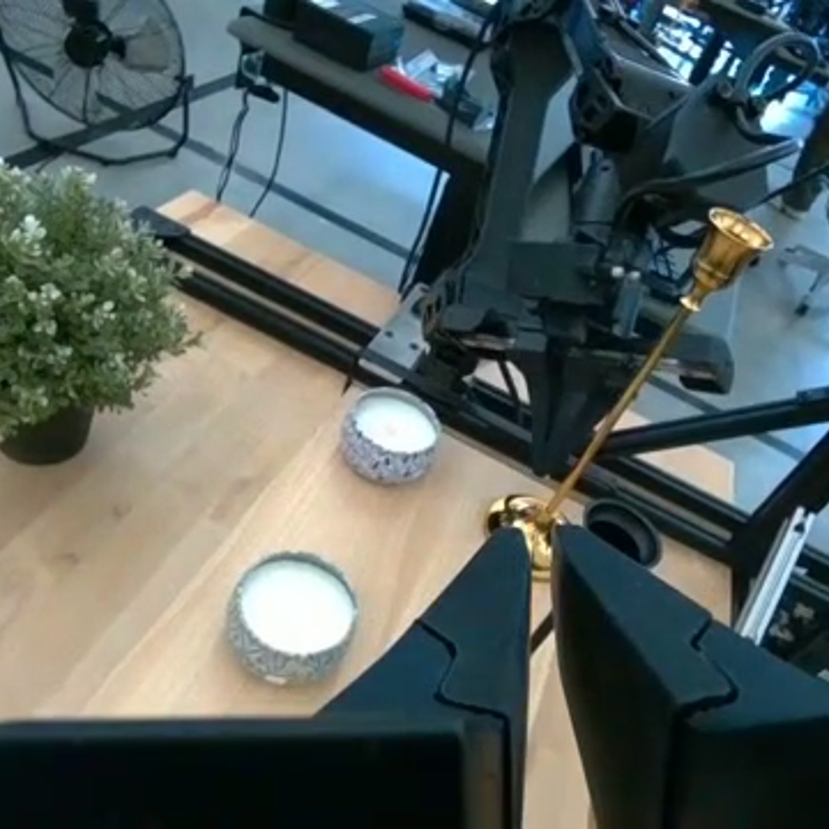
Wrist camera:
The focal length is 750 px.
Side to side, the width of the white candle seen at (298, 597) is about 54 mm.
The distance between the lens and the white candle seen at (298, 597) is 368 mm.
